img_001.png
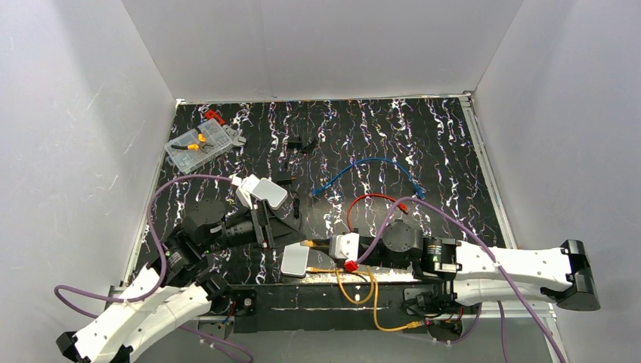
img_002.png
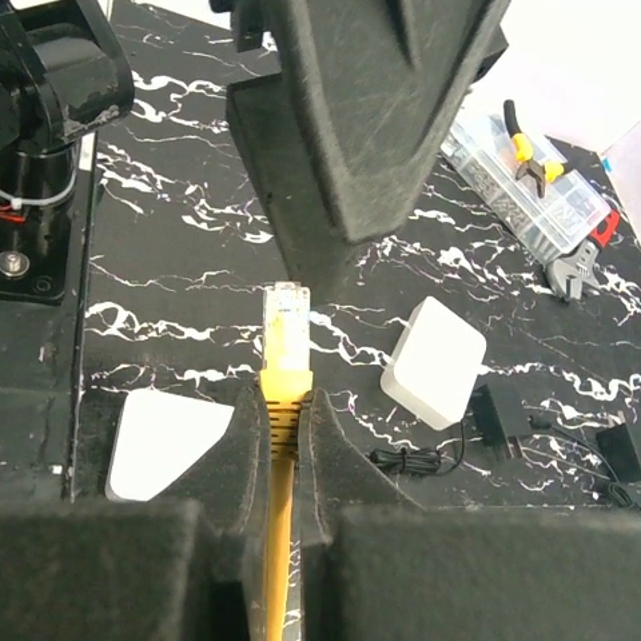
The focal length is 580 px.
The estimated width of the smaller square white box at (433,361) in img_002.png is eight centimetres.
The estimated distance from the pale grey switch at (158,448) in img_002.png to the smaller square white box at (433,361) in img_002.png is twenty-four centimetres.
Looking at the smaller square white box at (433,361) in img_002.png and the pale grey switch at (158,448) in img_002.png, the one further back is the smaller square white box.
